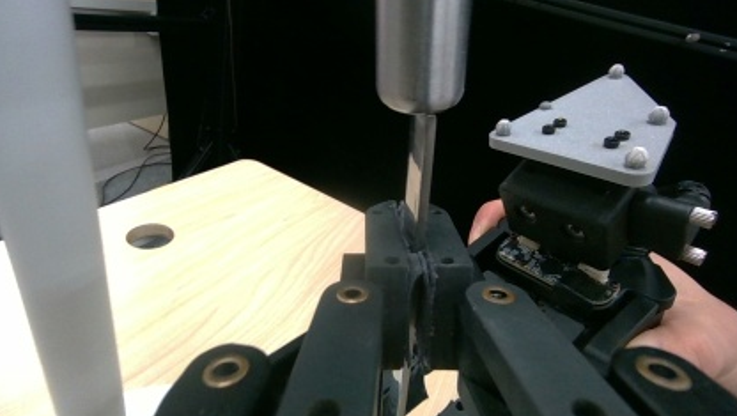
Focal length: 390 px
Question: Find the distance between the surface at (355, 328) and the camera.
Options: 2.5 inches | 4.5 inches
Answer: 2.5 inches

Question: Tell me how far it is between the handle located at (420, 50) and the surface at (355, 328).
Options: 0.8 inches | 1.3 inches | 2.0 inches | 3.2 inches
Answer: 2.0 inches

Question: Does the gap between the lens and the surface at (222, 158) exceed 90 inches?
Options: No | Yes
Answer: No

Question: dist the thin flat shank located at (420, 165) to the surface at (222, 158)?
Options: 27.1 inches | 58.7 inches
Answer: 58.7 inches

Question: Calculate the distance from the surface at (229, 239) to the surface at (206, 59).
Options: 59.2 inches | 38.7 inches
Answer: 38.7 inches

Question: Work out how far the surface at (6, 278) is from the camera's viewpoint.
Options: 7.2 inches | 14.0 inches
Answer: 14.0 inches

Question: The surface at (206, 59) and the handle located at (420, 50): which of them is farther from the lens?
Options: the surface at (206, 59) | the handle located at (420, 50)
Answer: the surface at (206, 59)

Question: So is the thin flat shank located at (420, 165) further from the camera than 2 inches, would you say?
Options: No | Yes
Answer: Yes

